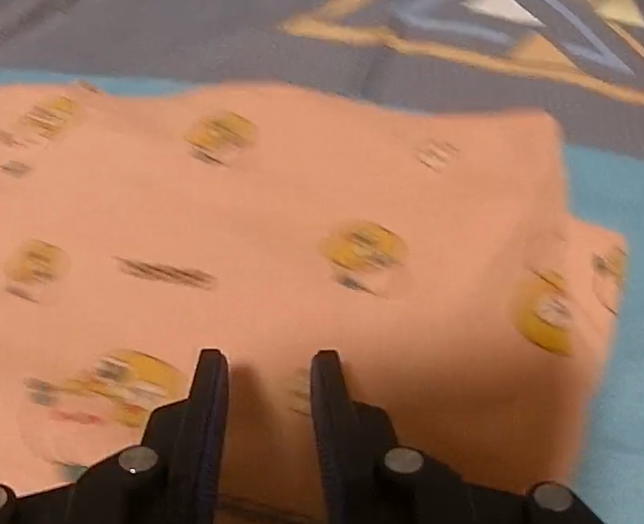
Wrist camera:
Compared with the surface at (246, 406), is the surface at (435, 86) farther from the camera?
Yep.
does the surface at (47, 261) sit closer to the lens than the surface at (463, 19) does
Yep.
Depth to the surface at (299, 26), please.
24.2 centimeters.
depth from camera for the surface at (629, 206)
16.8 centimeters.
